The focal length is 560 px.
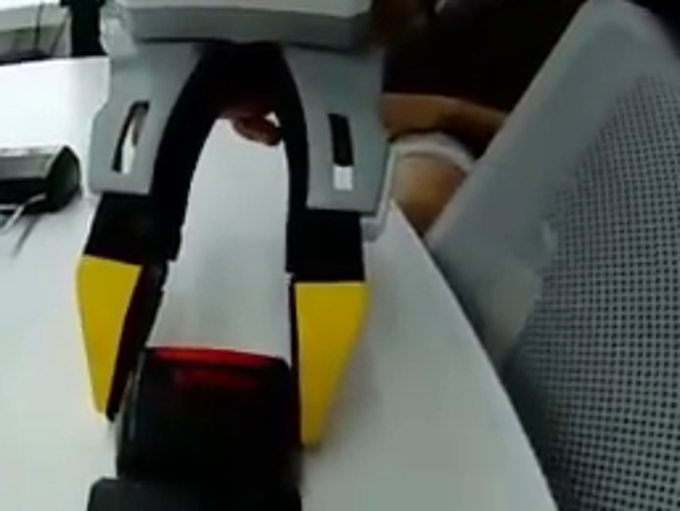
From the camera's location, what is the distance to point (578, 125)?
0.263m

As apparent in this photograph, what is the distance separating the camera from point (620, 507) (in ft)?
0.602

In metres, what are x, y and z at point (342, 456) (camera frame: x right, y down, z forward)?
(0.002, 0.063, 0.169)

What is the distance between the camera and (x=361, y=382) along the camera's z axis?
0.658ft

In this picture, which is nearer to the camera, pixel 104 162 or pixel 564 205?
pixel 104 162

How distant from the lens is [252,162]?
0.356 m

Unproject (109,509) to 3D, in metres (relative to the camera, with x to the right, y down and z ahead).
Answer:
(-0.047, 0.052, 0.100)

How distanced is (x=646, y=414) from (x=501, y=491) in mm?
74

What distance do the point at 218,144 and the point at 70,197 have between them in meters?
0.121

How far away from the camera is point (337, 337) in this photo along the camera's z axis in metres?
0.164

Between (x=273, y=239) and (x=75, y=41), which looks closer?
(x=273, y=239)

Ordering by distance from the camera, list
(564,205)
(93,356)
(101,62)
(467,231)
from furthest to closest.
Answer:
(101,62)
(467,231)
(564,205)
(93,356)

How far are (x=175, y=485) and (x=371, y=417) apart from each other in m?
0.091

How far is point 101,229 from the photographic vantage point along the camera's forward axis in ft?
0.544

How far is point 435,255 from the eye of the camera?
0.323 metres

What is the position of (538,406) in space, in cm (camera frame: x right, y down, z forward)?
(9.2, 6.0, 23.9)

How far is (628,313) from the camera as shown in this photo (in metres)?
0.215

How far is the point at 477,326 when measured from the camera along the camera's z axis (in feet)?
0.938

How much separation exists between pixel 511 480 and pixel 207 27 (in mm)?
180

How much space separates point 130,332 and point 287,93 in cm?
10.0

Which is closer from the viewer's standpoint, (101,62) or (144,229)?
(144,229)

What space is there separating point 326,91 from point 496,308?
0.148 meters

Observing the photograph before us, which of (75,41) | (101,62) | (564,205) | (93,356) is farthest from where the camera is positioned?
(75,41)
